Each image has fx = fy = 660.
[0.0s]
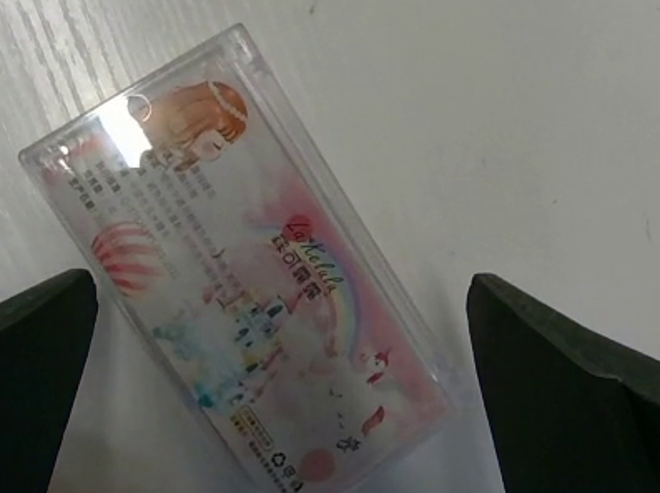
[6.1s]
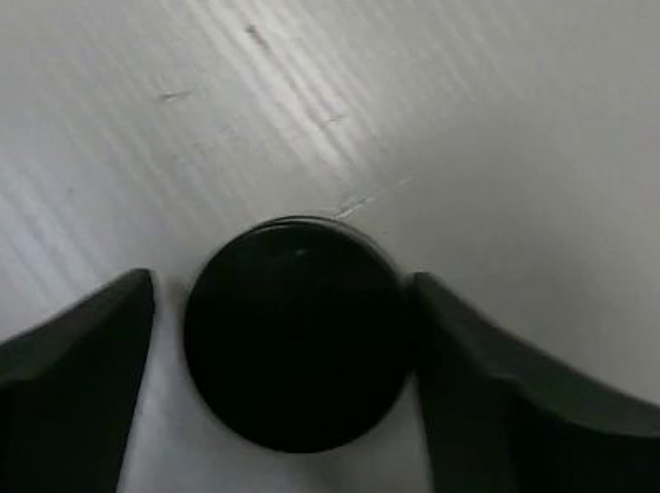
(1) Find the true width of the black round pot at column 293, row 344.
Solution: About 5.0 cm
